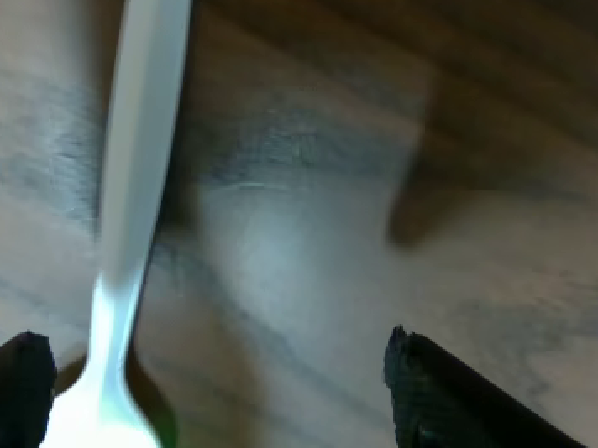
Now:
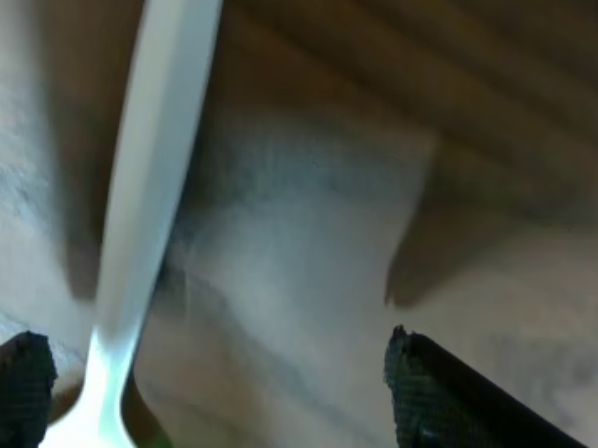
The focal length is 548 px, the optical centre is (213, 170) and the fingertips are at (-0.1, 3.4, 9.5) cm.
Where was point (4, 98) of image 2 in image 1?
[9, 93]
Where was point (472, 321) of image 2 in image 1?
[444, 288]
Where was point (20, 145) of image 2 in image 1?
[25, 135]
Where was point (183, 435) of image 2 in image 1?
[185, 401]
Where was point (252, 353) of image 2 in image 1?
[243, 324]
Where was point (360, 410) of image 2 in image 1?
[346, 376]
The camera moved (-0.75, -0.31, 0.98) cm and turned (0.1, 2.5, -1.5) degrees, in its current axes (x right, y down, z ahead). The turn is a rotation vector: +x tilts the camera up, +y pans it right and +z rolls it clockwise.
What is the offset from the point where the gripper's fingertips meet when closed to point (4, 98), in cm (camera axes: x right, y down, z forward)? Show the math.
Same point in image 1: (9, 93)
Lens distortion: small
Corrected for the turn = (9, 93) rotated by (-0.1, -2.5, 1.5) degrees = (-17, 87)
Disparity in x = -17 - 4 = -21 px
Pixels from centre = -17 - 213 = -230 px
Depth = (focal length * move right - pixels from centre * move ahead) / disparity = (548 * (-0.75) - (-230) * 0.98) / (-21) = (-411 - (-225.4)) / (-21) = -185.6 / (-21) = 8.8 cm
Right of the camera = (x - centre x) * depth / focal length = (4 - 213) * 8.8 / 548 = -3.4 cm
Down from the camera = (y - centre y) * depth / focal length = (98 - 170) * 8.8 / 548 = -1.2 cm
From the fingertips = (right, down, depth) - fingertips = (-3.4, -1.2, 8.8) - (-0.1, 3.4, 9.5) = (-3.3, -4.6, -0.7) cm
Between the fingers? no
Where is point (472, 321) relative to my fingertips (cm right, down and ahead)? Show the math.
Same point in image 1: (444, 288)
Lens distortion: small
Corrected for the turn = (444, 288) rotated by (-0.1, -2.5, 1.5) degrees = (413, 293)
Disparity in x = 413 - 472 = -59 px
Pixels from centre = 413 - 213 = 200 px
Depth = (focal length * move right - pixels from centre * move ahead) / disparity = (548 * (-0.75) - 200 * 0.98) / (-59) = (-411 - 196) / (-59) = -607 / (-59) = 10.3 cm
Right of the camera = (x - centre x) * depth / focal length = (472 - 213) * 10.3 / 548 = 4.9 cm
Down from the camera = (y - centre y) * depth / focal length = (321 - 170) * 10.3 / 548 = 2.8 cm
From the fingertips = (right, down, depth) - fingertips = (4.9, 2.8, 10.3) - (-0.1, 3.4, 9.5) = (5.0, -0.6, 0.8) cm
Between the fingers? no
